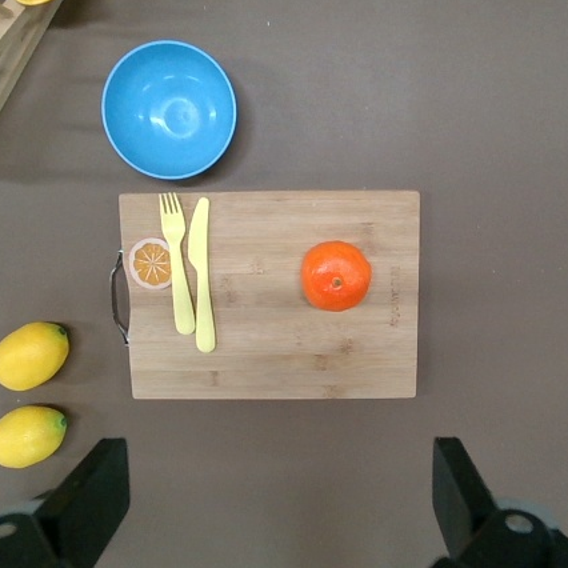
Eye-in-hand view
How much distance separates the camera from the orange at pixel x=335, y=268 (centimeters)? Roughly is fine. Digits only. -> 51
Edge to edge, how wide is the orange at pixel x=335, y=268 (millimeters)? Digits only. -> 70
